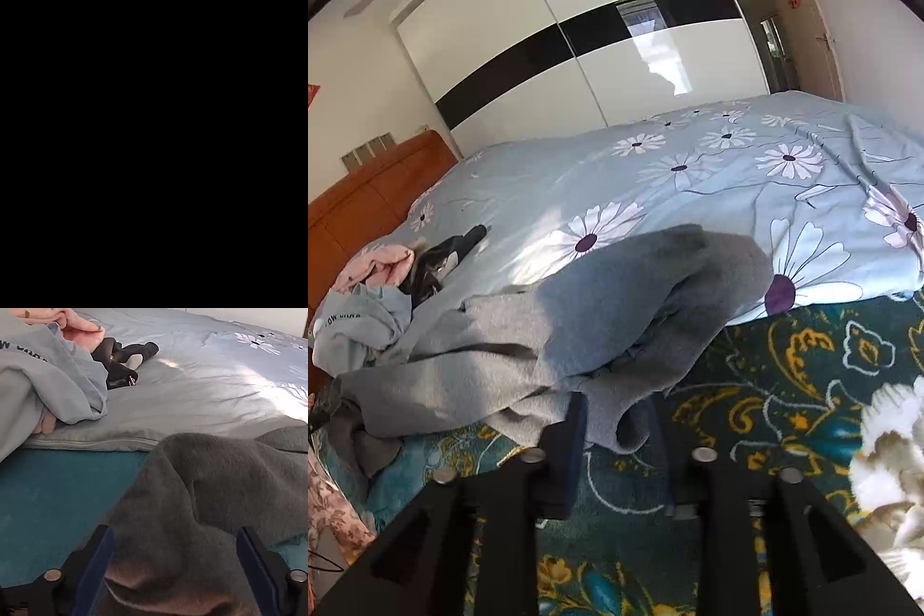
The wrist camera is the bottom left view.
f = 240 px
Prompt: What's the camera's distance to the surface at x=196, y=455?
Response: The surface at x=196, y=455 is at a depth of 16.6 cm.

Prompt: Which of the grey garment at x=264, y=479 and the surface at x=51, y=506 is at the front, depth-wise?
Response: Comparing the grey garment at x=264, y=479 and the surface at x=51, y=506, the smaller distance from the camera belongs to the grey garment at x=264, y=479.

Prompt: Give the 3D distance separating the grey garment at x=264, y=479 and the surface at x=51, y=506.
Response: Measured in 3D, the distance from the grey garment at x=264, y=479 to the surface at x=51, y=506 is 23.5 cm.

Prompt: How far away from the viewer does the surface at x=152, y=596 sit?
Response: The surface at x=152, y=596 lies at roughly 11.8 cm from the camera.

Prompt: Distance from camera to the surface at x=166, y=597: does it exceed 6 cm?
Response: yes

